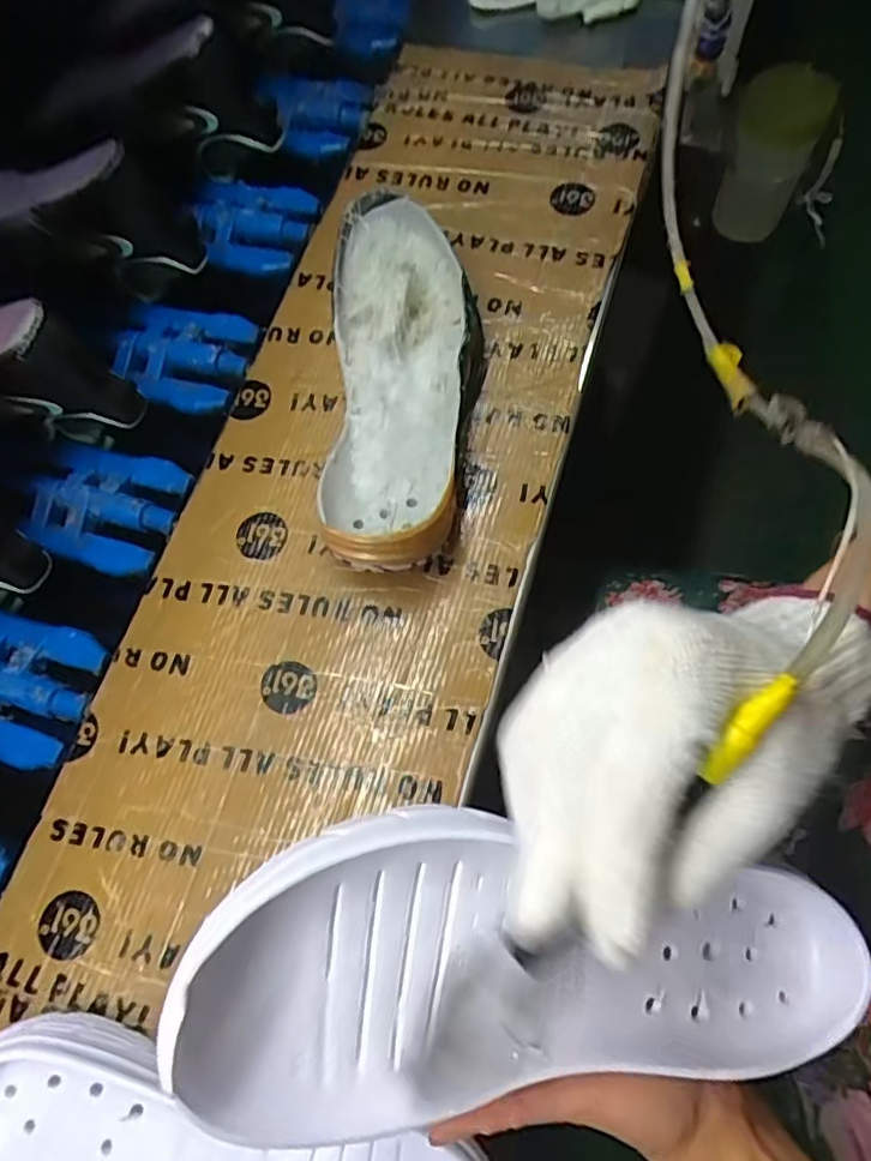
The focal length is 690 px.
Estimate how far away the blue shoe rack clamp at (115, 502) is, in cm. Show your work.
Endpoints: (21, 474), (170, 533)
Actual size: about 12.0 cm
Apparent size = sqrt((170 - 21)^2 + (533 - 474)^2) = 160 px
Distance from the camera = focal length * actual size / apparent size = 690 * 12.0 / 160 = 51.8 cm
